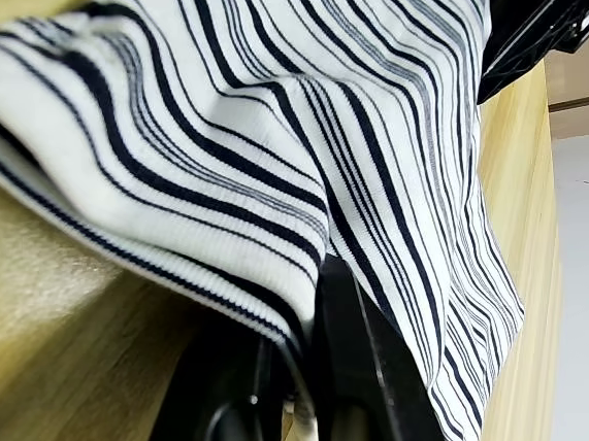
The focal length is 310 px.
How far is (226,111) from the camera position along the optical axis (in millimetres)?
76

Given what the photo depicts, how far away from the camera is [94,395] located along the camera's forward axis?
6.8 centimetres

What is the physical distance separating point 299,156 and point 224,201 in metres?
0.023

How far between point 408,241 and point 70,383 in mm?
97

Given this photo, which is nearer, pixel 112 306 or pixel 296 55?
pixel 112 306

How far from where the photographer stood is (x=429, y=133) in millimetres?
115

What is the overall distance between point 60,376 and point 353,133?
0.296ft

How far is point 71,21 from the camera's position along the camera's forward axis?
0.067m

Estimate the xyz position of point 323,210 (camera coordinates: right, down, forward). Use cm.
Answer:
(0.7, -0.2, 7.5)

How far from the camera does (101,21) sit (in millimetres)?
69

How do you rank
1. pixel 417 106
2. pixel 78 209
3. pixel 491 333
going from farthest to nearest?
pixel 491 333, pixel 417 106, pixel 78 209

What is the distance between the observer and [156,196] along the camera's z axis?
63mm

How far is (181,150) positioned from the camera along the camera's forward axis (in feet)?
0.221

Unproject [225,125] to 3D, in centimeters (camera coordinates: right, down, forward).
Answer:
(-1.6, -2.2, 7.4)

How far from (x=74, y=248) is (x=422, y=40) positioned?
0.130 metres

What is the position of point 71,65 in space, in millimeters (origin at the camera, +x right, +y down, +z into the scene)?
(-43, -30, 63)

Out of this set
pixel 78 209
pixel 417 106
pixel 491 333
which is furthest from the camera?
pixel 491 333

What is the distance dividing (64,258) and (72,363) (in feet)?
0.074

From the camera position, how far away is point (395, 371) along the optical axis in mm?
54

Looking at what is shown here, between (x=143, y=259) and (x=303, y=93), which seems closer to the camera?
(x=143, y=259)

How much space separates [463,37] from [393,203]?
0.273 feet

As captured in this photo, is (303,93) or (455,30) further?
(455,30)

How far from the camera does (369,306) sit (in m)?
0.061
